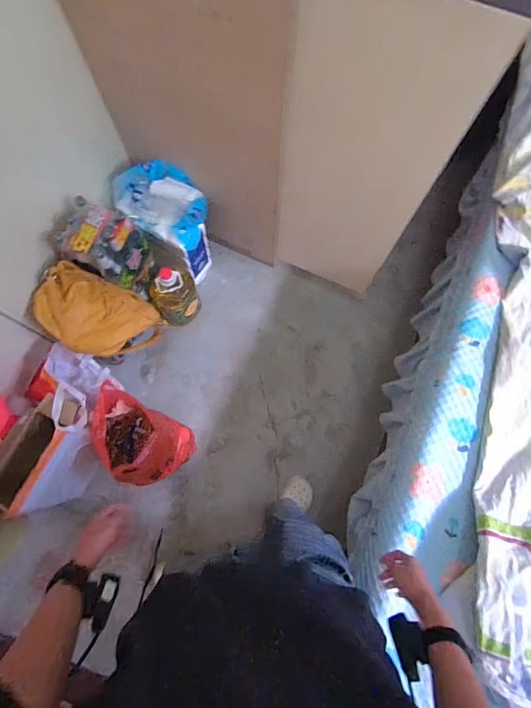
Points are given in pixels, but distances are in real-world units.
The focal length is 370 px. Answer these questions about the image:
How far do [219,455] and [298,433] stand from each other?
310 millimetres

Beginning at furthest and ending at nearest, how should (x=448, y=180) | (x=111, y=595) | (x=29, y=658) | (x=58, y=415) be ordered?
1. (x=448, y=180)
2. (x=58, y=415)
3. (x=111, y=595)
4. (x=29, y=658)

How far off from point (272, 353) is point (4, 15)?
1.137 meters

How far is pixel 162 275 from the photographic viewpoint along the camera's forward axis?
48.12 inches

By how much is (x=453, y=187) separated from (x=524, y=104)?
299 mm

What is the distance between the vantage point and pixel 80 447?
1.133m

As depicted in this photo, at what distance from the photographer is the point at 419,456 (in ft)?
3.022

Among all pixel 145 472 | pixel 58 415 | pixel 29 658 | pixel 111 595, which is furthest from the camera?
pixel 145 472

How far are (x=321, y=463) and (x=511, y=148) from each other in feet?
3.967

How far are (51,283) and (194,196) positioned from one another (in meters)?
0.536

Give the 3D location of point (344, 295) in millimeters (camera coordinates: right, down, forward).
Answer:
(321, -240, 1516)

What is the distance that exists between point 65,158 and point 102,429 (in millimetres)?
804

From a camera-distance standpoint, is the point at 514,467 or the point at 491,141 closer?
the point at 514,467

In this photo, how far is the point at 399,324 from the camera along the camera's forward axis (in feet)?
4.879

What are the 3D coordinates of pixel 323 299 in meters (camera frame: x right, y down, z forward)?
(0.239, -0.226, 1.541)

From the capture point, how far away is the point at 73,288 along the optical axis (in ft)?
3.723

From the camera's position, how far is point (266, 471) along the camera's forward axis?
55.35 inches

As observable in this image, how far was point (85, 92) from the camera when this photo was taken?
3.379ft

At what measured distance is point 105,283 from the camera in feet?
3.832

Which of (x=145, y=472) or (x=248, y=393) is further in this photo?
(x=248, y=393)

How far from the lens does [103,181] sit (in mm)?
1197

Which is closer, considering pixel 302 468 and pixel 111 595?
pixel 111 595

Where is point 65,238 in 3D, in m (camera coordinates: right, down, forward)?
(-0.565, -0.327, 1.053)
